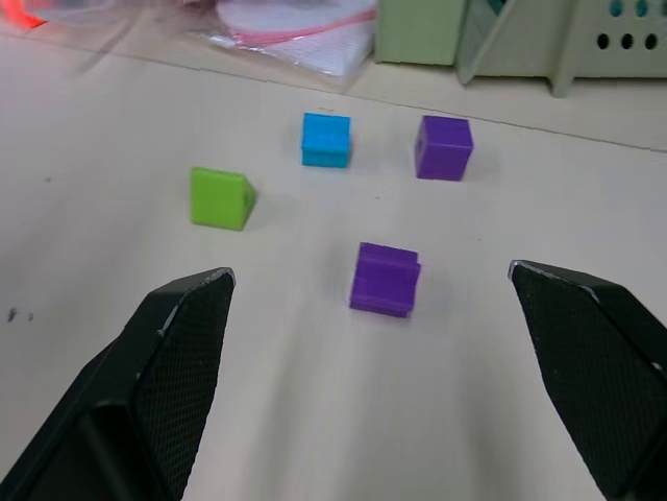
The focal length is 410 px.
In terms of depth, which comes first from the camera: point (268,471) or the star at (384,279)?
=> point (268,471)
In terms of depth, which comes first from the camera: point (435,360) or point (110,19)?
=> point (435,360)
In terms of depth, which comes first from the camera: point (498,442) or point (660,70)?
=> point (498,442)
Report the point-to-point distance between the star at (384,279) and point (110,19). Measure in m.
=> 0.355
